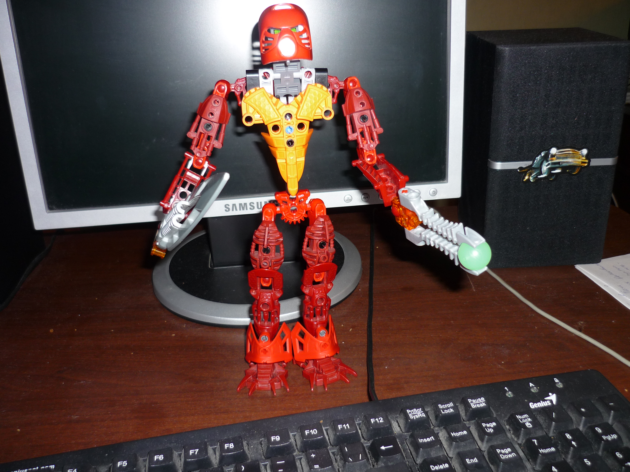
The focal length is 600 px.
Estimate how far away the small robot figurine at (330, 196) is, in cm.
36.1
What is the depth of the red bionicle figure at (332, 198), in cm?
36.1
